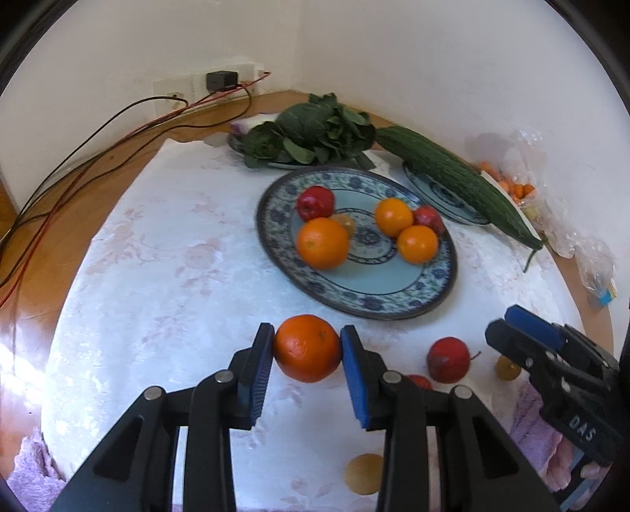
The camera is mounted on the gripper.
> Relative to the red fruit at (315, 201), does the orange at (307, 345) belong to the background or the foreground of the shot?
the foreground
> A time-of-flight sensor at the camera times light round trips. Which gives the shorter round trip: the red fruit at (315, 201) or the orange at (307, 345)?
the orange
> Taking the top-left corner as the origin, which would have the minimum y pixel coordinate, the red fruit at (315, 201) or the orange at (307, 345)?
the red fruit
